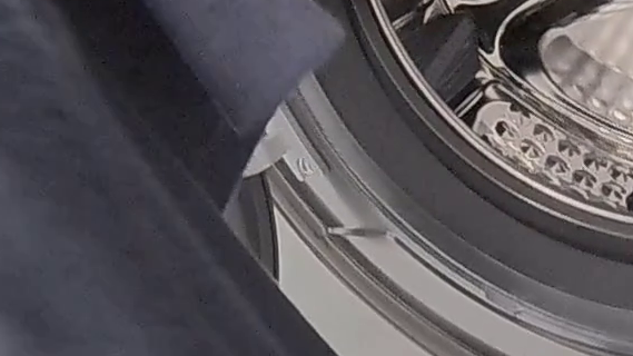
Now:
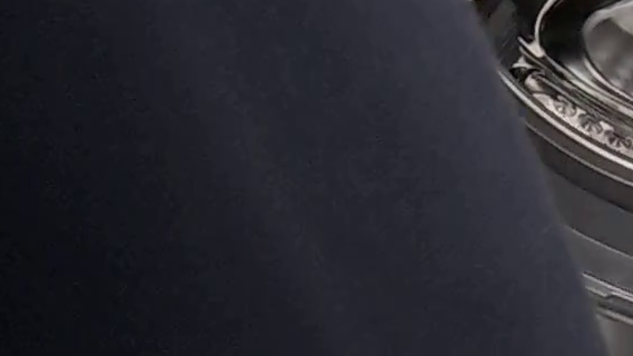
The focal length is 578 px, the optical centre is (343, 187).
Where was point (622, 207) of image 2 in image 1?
[541, 231]
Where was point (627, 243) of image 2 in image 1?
[537, 267]
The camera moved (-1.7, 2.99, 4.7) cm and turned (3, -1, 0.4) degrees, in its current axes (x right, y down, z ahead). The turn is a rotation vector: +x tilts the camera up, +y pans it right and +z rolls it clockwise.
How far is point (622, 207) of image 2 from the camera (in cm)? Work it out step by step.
In image 1: (541, 231)
Lens distortion: too large to triangulate
Depth by eye ≈ 23.8 cm
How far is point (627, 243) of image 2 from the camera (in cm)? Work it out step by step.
In image 1: (537, 267)
Lens distortion: too large to triangulate
Depth by eye ≈ 22.2 cm
